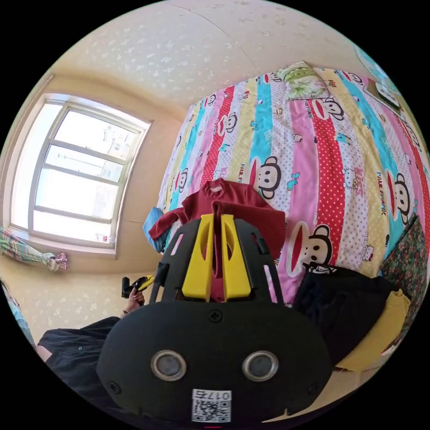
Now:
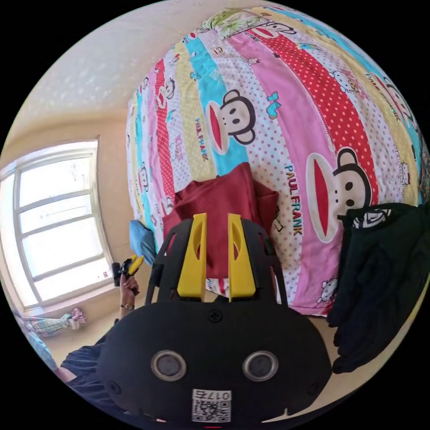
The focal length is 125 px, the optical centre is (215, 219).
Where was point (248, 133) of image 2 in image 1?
[270, 192]
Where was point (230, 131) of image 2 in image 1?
[260, 185]
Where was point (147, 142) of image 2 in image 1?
[196, 154]
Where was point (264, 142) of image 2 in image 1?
[277, 202]
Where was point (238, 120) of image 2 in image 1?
[268, 181]
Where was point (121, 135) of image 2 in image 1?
[172, 130]
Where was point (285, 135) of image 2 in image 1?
[291, 203]
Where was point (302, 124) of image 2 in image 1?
[304, 200]
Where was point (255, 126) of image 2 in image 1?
[276, 190]
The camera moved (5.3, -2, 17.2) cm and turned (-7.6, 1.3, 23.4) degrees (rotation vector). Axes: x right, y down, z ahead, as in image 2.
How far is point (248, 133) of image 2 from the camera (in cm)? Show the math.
Same point in image 1: (270, 192)
Lens distortion: too large to triangulate
Depth by eye: about 27.3 cm
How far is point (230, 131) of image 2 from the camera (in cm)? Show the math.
Same point in image 1: (260, 185)
Lens distortion: too large to triangulate
Depth by eye: about 29.9 cm
